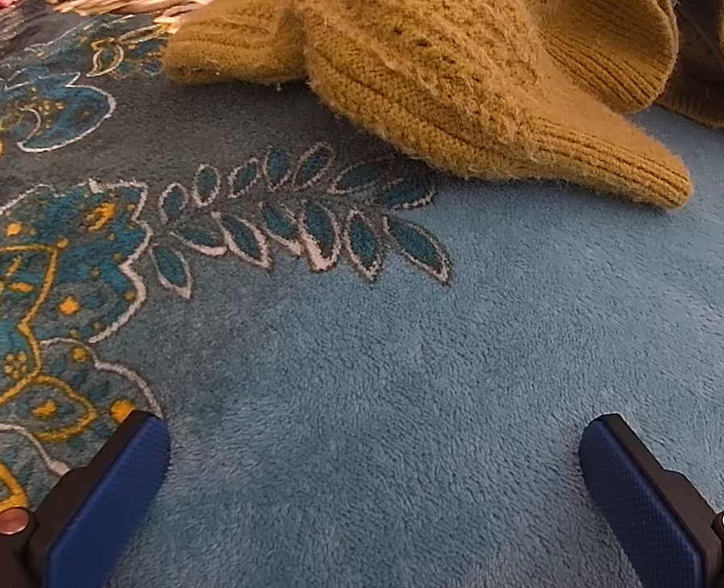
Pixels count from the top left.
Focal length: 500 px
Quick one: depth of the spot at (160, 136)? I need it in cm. 16.3 cm
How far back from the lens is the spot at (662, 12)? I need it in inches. 5.0 in
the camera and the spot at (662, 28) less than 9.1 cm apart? nope
